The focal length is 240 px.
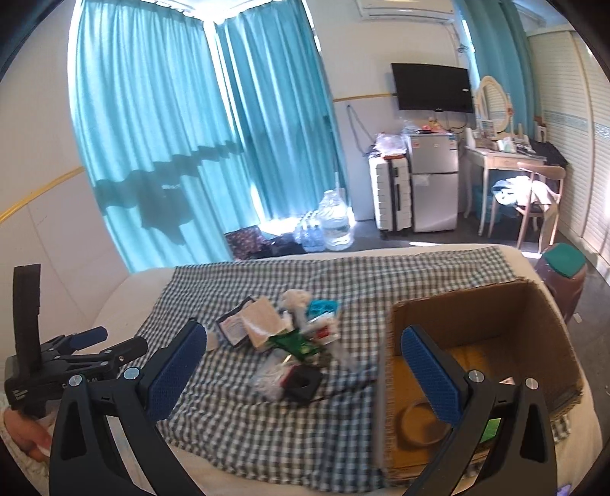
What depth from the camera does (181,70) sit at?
1176mm

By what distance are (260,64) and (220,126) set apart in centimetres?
73.8

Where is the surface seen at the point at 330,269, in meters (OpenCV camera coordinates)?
(0.065, 0.035, 0.604)

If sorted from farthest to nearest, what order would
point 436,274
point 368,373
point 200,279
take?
point 200,279 → point 436,274 → point 368,373

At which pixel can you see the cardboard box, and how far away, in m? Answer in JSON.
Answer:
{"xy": [496, 305], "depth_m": 0.282}

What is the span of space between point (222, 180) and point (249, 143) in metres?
0.526

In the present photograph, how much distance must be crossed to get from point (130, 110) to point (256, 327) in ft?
4.335

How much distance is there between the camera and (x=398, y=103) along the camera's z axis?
1542 millimetres

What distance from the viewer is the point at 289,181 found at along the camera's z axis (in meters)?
2.243

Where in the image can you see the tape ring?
[421,422]

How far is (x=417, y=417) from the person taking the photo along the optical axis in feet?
0.894

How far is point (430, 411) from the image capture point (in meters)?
0.274

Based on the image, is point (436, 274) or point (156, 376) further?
point (436, 274)

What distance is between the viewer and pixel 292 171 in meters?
2.184

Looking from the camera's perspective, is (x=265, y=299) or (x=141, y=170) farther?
(x=141, y=170)

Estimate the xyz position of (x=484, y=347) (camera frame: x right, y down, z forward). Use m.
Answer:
(0.336, 0.170, 0.321)

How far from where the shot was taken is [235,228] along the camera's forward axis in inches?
80.73

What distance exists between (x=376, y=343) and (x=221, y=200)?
1.769 m

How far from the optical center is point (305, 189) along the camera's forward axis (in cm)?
225.8
